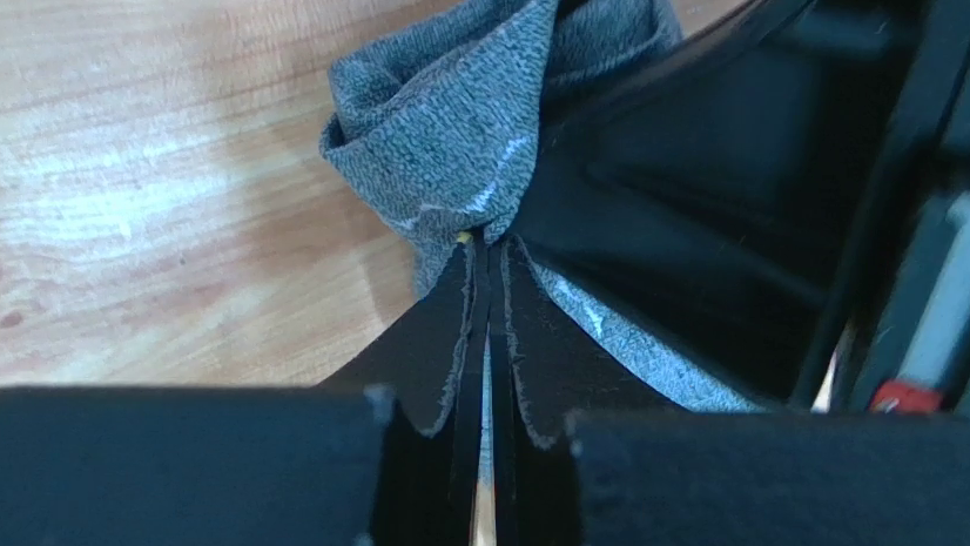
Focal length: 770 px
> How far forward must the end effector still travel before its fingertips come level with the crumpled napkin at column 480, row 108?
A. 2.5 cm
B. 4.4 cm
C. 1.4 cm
C
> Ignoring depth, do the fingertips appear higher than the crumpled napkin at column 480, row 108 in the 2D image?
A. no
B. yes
A
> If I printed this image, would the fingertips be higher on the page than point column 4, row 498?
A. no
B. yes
B
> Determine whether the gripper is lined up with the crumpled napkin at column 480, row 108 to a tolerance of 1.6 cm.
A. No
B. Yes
A
